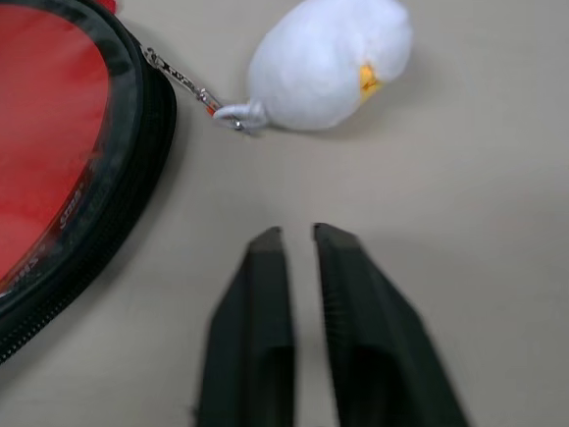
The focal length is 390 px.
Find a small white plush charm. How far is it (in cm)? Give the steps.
Pixel: (330, 59)
Opposite edges: (244, 125), (397, 0)
Size in pixels = √((397 - 244)² + (125 - 0)²) = 198 px
Actual size ≈ 7.3 cm
Distance = focal length × actual size / size in pixels = 390 × 7.3 / 198 = 14.4 cm
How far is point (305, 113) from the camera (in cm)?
14.4
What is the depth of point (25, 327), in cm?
12.5
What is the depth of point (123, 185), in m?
0.14
